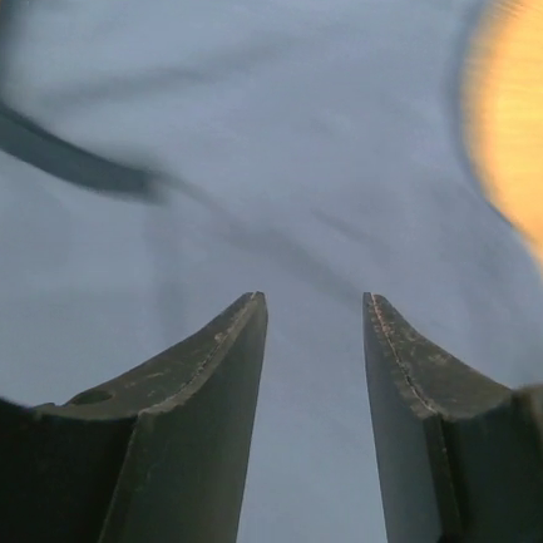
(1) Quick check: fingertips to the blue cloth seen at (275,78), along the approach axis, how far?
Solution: Approximately 200 millimeters
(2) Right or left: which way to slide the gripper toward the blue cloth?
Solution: Left
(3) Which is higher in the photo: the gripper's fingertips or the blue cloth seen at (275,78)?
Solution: The blue cloth seen at (275,78)
